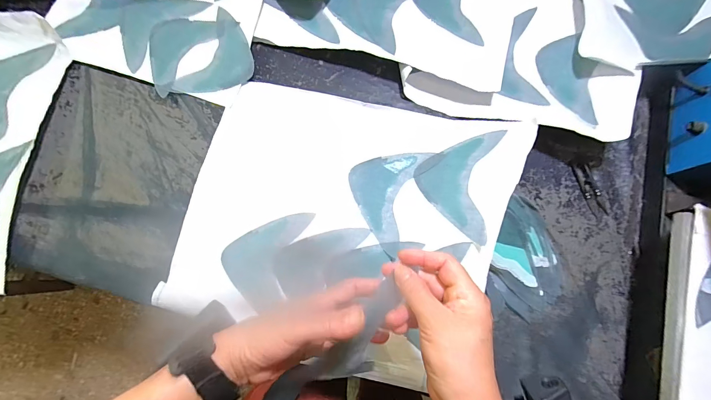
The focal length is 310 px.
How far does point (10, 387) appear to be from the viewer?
1097mm

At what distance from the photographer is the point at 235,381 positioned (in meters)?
0.270

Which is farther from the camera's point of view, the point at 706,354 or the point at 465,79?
the point at 465,79

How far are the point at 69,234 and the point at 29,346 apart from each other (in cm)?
102.8

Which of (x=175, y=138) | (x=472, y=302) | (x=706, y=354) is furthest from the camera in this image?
(x=175, y=138)

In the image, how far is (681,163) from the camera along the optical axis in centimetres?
46.2

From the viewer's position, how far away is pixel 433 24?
1.842 ft

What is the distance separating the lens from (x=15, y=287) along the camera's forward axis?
99.7 cm

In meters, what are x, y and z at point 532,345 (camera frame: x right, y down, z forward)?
(0.259, 0.213, 0.461)

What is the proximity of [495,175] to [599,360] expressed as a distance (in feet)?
0.996

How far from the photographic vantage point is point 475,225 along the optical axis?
0.455 meters

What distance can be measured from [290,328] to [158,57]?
55.8 cm

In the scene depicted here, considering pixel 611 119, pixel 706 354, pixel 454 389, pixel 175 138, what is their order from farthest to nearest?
pixel 175 138 → pixel 611 119 → pixel 706 354 → pixel 454 389

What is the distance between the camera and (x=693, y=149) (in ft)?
1.481

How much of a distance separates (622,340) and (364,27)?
64.4 cm

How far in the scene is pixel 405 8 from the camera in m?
0.572

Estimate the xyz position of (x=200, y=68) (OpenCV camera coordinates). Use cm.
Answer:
(-27.5, -23.4, 55.7)

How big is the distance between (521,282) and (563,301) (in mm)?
71

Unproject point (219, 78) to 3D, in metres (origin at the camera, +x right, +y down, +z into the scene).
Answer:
(-0.238, -0.213, 0.550)

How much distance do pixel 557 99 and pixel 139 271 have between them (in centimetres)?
71.1

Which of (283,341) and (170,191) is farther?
(170,191)

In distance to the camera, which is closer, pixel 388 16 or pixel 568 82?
pixel 568 82

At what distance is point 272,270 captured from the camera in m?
0.479
